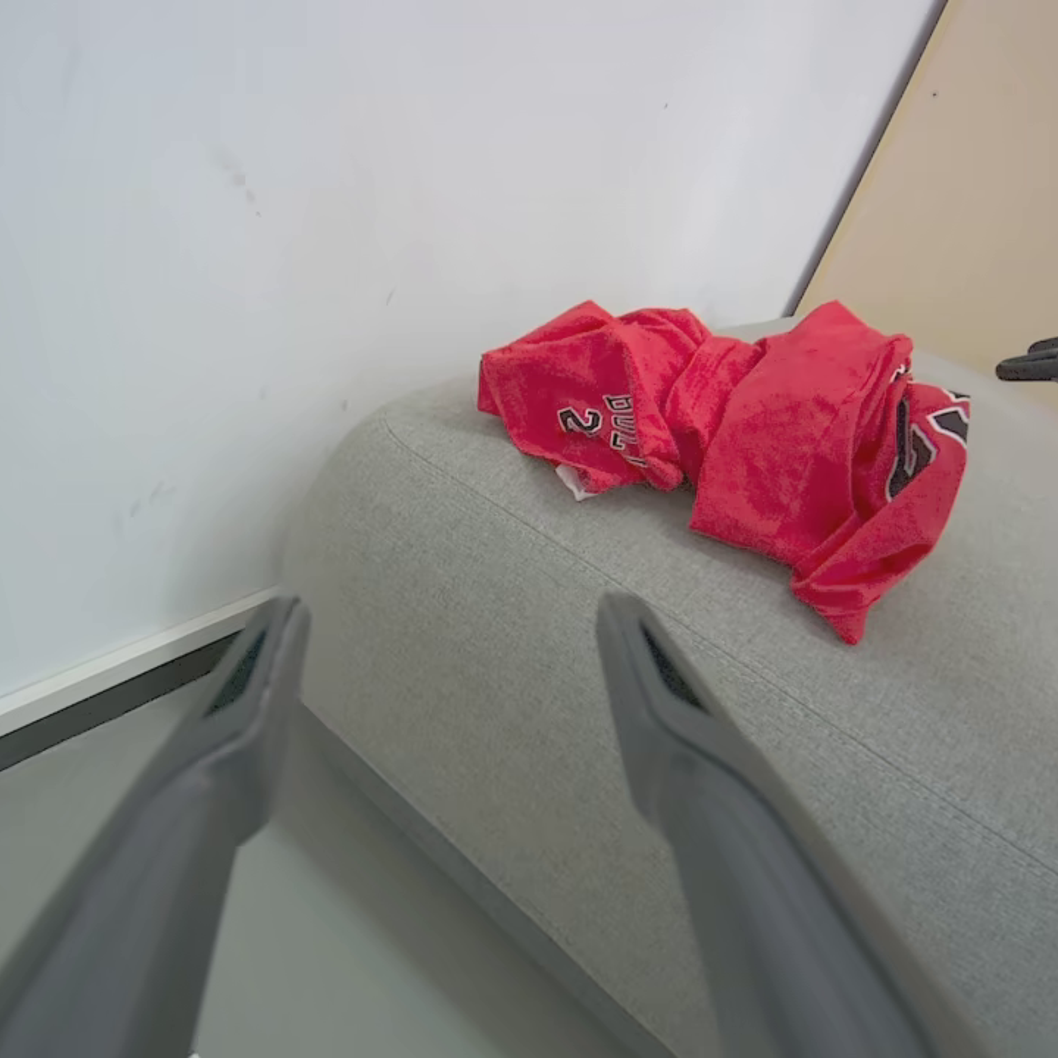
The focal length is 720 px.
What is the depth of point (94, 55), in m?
0.35
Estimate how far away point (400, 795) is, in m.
0.52
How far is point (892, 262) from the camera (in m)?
1.29
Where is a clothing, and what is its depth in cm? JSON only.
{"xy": [816, 443], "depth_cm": 36.0}
